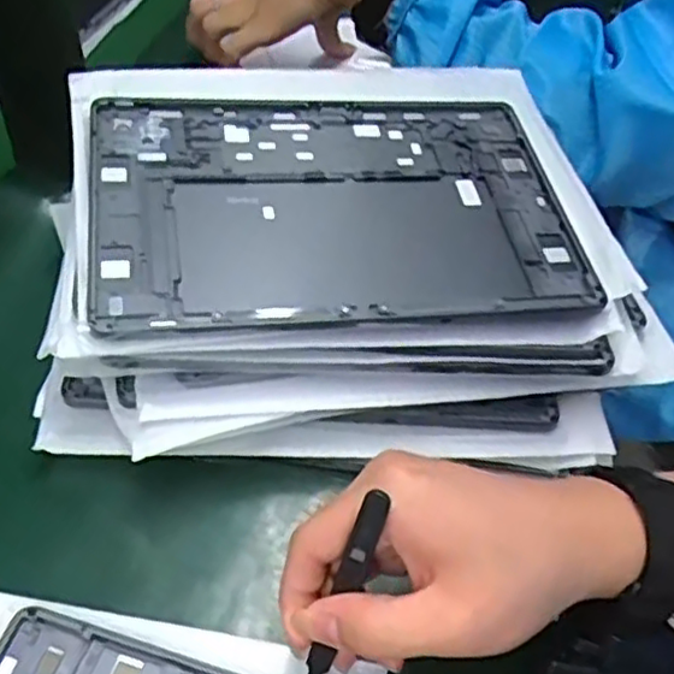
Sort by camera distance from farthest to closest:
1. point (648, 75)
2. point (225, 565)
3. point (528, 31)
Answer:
point (528, 31) > point (648, 75) > point (225, 565)

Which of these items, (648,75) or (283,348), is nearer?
(283,348)

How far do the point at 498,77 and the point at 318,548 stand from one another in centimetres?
34.6

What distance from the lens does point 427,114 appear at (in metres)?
0.473

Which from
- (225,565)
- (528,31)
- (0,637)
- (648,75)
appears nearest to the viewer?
(0,637)

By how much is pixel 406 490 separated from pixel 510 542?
0.136 feet

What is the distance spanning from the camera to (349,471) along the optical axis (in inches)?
15.31

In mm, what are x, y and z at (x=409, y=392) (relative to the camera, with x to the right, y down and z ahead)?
(37, 28, 389)

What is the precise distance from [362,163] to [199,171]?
3.71 inches

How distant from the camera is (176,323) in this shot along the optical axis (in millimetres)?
353

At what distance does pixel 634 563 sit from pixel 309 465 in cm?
16.0

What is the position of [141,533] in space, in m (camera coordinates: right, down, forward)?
(-0.093, 0.093, 0.365)

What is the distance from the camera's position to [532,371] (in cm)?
38.7

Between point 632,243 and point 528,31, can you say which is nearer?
point 528,31

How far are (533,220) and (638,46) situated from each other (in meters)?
0.158

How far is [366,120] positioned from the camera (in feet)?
1.535

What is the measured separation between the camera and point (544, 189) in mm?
449

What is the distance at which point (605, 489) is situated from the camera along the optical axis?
31.3cm

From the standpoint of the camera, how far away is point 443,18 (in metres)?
0.516

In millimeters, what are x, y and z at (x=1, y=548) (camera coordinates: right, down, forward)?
(-155, 98, 356)

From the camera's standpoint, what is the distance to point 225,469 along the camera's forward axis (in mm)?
387

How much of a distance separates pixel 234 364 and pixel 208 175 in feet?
0.374

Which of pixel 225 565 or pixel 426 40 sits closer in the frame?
pixel 225 565
